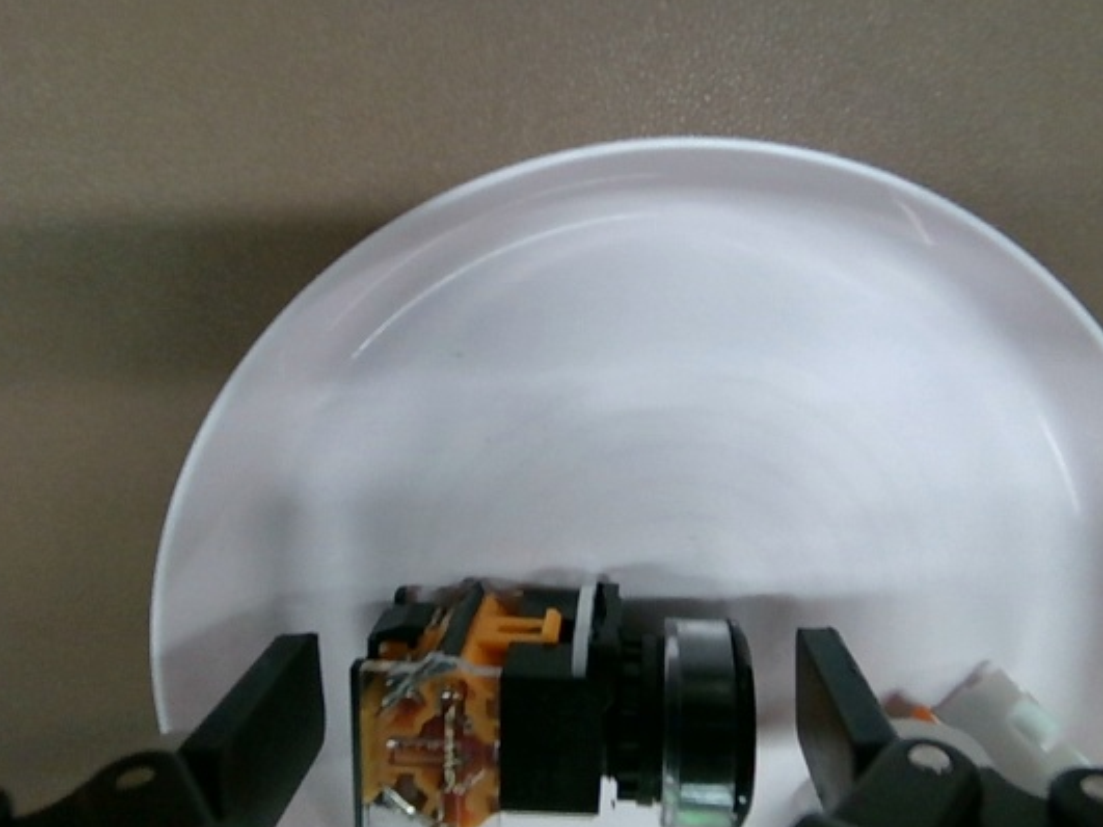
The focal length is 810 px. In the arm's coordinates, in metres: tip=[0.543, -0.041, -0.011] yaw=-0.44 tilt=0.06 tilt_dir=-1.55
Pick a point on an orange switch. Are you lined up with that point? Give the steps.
Orange switch: at (545, 726)
Where the gripper would land: (558, 645)
Offset right in the image ≈ -0.001 m
Offset up in the image ≈ 0.004 m
Image right, in the arm's axes = (cos(yaw), sin(yaw)) = (cos(-0.44), sin(-0.44)) = (0.905, -0.426)
Image up, in the arm's axes = (-sin(yaw), cos(yaw)) = (0.426, 0.905)
Move = offset right · image right + offset up · image up = -0.001 · (0.905, -0.426) + 0.004 · (0.426, 0.905) = (0.001, 0.004) m
New position = tip + move = (0.543, -0.041) + (0.001, 0.004) = (0.544, -0.037) m
Length of the move = √(0.001² + 0.004²) = 0.004 m
Lined up (within 0.02 m)? 0.004 < 0.02, so yes
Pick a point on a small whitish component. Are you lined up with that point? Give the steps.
Small whitish component: at (983, 707)
Where the gripper would land: (558, 645)
Offset right in the image ≈ 0.084 m
Offset up in the image ≈ -0.010 m
Image right, in the arm's axes = (cos(yaw), sin(yaw)) = (cos(-0.44), sin(-0.44)) = (0.905, -0.426)
Image up, in the arm's axes = (-sin(yaw), cos(yaw)) = (0.426, 0.905)
Move = offset right · image right + offset up · image up = 0.084 · (0.905, -0.426) + (-0.010) · (0.426, 0.905) = (0.072, -0.045) m
New position = tip + move = (0.543, -0.041) + (0.072, -0.045) = (0.615, -0.086) m
Length of the move = √(0.072² + (-0.045)²) = 0.085 m
Lined up (within 0.02 m)? 0.085 ≥ 0.02, so no
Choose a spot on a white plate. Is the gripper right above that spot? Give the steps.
White plate: at (730, 410)
Where the gripper would land: (558, 645)
Offset right in the image ≈ 0.034 m
Offset up in the image ≈ 0.050 m
Image right, in the arm's axes = (cos(yaw), sin(yaw)) = (cos(-0.44), sin(-0.44)) = (0.905, -0.426)
Image up, in the arm's axes = (-sin(yaw), cos(yaw)) = (0.426, 0.905)
Move = offset right · image right + offset up · image up = 0.034 · (0.905, -0.426) + 0.050 · (0.426, 0.905) = (0.052, 0.031) m
New position = tip + move = (0.543, -0.041) + (0.052, 0.031) = (0.595, -0.010) m
Length of the move = √(0.052² + 0.031²) = 0.061 m
Lined up (within 0.02 m)? 0.061 ≥ 0.02, so no
